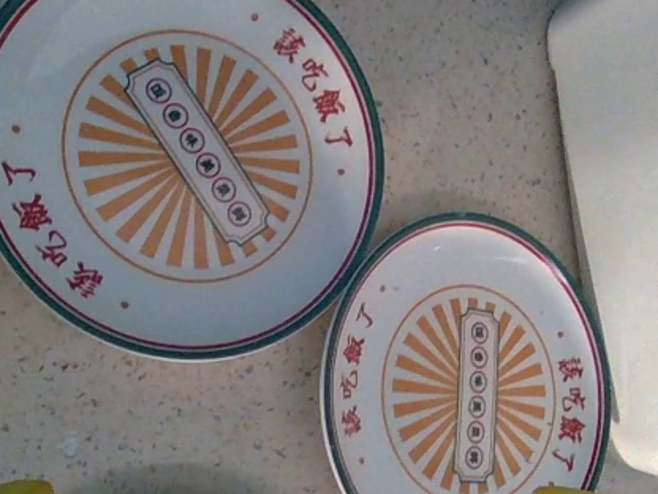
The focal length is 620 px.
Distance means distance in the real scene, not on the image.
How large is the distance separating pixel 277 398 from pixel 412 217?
117mm

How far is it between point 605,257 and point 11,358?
0.317 meters

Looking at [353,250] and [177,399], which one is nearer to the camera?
[177,399]

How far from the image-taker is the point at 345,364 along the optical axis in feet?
0.954

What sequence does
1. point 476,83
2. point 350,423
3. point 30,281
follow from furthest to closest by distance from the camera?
point 476,83
point 350,423
point 30,281

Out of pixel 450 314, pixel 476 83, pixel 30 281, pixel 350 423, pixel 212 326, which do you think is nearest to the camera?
pixel 30 281

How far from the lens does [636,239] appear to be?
0.344 metres

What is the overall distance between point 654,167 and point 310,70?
0.182m

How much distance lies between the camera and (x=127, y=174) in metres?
0.257

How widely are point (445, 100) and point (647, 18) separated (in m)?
0.102

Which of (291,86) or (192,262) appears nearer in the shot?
(192,262)

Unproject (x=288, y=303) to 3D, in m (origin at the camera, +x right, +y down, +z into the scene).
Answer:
(-0.018, 0.025, 0.274)

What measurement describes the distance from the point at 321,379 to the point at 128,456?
0.090 metres

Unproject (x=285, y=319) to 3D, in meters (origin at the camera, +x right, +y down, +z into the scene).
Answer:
(-0.019, 0.032, 0.270)

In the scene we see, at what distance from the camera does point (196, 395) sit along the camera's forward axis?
0.263m

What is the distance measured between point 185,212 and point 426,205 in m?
0.130

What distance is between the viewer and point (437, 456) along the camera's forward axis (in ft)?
1.025

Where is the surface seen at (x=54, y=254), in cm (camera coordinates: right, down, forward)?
(-10.8, 0.3, 23.5)

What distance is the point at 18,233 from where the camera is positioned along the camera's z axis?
227 mm

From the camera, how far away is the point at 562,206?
1.225ft

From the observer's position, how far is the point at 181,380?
10.28 inches

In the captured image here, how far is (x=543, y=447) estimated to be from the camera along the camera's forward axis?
1.127 feet

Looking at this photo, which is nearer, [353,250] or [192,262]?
[192,262]
